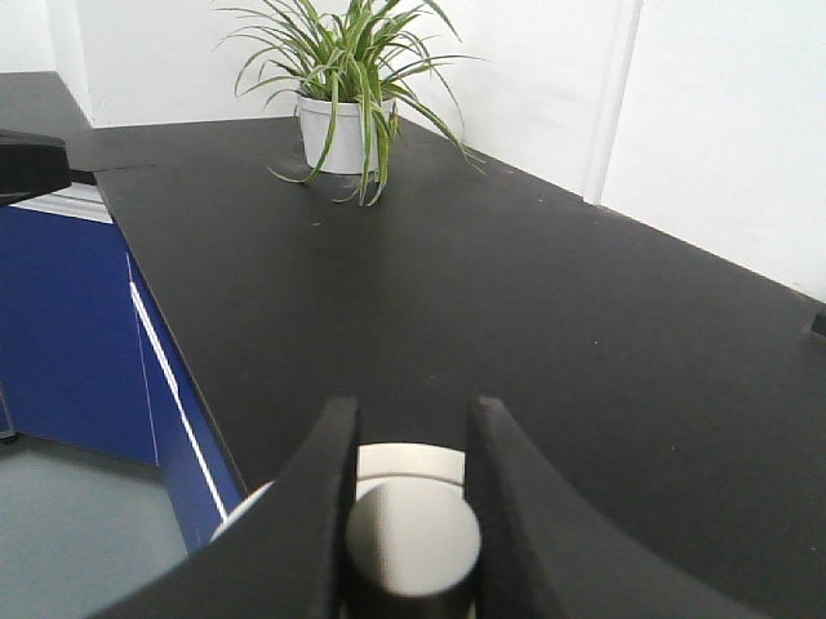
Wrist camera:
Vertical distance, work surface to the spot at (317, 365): 0 cm.
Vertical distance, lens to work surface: 36 cm.
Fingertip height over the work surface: 28 cm.
